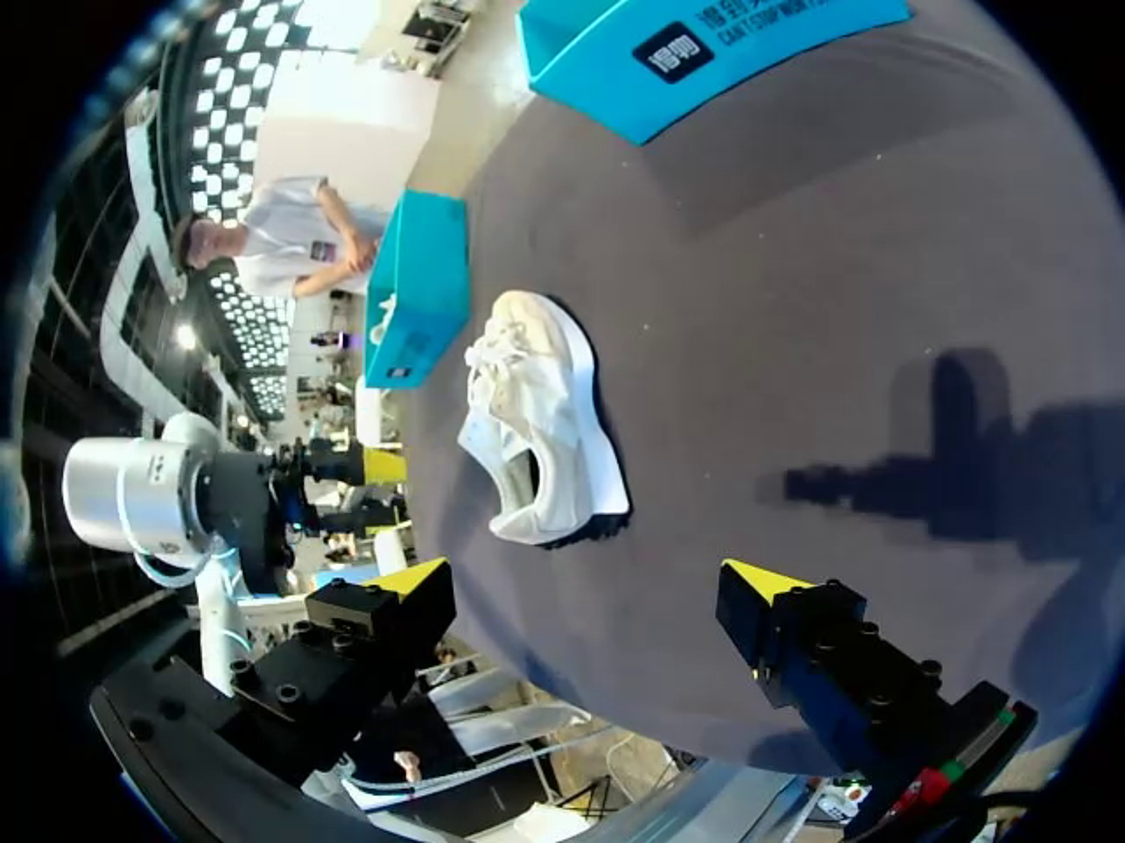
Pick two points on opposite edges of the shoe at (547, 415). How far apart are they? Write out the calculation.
Real size: about 14.2 cm
Endpoints: (459, 437), (597, 403)
Size in pixels = sqrt((597 - 459)^2 + (437 - 403)^2) = 142 px
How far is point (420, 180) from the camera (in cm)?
397.9
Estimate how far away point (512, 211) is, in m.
0.493
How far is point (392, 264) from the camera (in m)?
0.758
